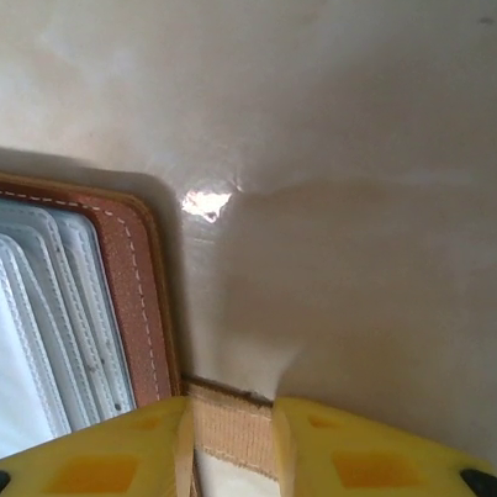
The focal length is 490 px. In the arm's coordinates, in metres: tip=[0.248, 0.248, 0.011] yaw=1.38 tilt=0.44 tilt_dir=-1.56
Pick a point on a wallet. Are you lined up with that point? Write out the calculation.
Wallet: pixel (6, 292)
Going straight down, the gripper lands at: (241, 409)
Offset right in the image: about -0.037 m
Offset up in the image: about 0.028 m
Image right, in the arm's axes = (cos(yaw), sin(yaw)) = (cos(1.38), sin(1.38)) = (0.190, 0.982)
Image up, in the arm's axes = (-sin(yaw), cos(yaw)) = (-0.982, 0.190)
Move = offset right * image right + offset up * image up = -0.037 * (0.190, 0.982) + 0.028 * (-0.982, 0.190) = (-0.035, -0.031) m
Target = tip + move = (0.248, 0.248) + (-0.035, -0.031) = (0.213, 0.217) m
Distance to move = sqrt((-0.035)^2 + (-0.031)^2) = 0.047 m
Lined up (within 0.02 m)? 0.047 >= 0.02, so no
